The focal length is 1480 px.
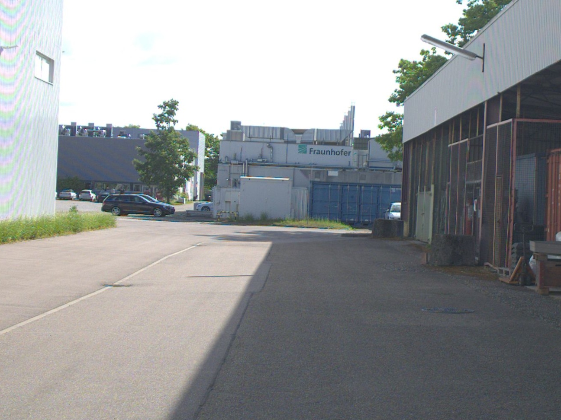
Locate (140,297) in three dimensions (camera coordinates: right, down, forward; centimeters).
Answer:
(-215, 133, 2270)

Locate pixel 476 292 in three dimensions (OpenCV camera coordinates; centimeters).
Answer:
(329, 138, 2497)

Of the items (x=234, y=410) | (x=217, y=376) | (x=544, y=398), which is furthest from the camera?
(x=217, y=376)

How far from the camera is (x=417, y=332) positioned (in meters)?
17.2

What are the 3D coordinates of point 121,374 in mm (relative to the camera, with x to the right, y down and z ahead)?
(-1356, 1401, 12650)

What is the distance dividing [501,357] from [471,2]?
58.1m

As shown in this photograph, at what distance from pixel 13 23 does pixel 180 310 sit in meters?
31.0

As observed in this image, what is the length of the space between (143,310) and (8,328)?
330cm

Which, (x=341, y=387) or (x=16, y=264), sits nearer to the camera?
(x=341, y=387)

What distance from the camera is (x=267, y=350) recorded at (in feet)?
48.3

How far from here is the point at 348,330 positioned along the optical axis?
55.9ft

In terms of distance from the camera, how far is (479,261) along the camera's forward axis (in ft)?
112

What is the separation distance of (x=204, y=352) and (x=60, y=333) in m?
2.54

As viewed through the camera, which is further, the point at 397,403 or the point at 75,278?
the point at 75,278

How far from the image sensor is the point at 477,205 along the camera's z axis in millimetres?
40907

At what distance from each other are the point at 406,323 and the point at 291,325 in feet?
5.13

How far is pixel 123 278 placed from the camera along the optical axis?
90.7 ft

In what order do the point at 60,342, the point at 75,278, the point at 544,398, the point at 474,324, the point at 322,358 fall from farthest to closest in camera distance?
1. the point at 75,278
2. the point at 474,324
3. the point at 60,342
4. the point at 322,358
5. the point at 544,398

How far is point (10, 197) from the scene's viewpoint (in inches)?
1957

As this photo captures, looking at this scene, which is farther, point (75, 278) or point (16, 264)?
point (16, 264)

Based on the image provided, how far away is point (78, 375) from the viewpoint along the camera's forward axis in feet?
41.2

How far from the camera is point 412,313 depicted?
19839 mm

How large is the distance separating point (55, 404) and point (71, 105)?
51.2 meters
